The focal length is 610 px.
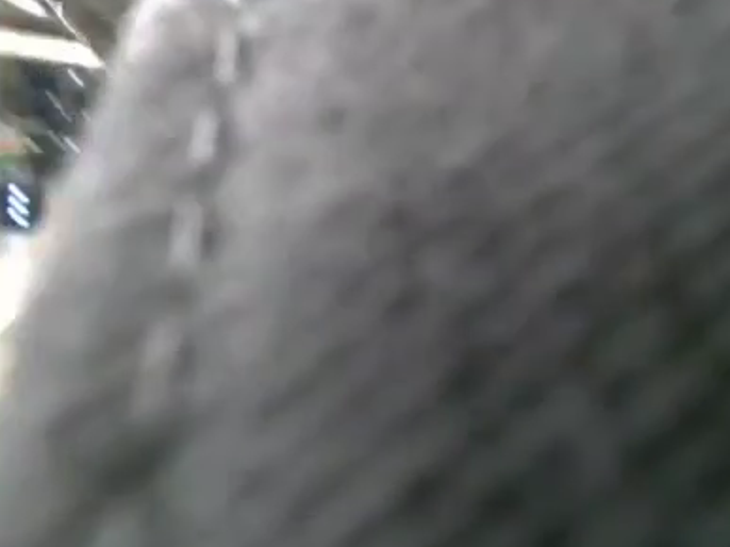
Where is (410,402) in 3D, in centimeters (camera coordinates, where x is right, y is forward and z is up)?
(0.3, 4.2, -0.9)

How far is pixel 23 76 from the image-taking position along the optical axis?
4926 mm

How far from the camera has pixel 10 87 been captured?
16.093 feet

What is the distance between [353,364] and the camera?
0.044 metres

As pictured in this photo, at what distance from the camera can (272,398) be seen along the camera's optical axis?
0.045 metres

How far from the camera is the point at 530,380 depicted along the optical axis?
4.8cm

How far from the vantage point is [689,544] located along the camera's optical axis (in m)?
0.034

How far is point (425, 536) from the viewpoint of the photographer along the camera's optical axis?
3.5 cm

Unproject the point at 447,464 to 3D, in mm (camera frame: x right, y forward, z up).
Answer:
(6, 46, -15)

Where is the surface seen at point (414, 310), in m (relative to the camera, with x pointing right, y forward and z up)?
(0.004, 0.053, -0.003)

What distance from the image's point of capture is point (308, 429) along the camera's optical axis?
43 mm

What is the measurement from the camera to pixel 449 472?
4.8cm

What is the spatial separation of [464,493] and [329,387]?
0.54 inches
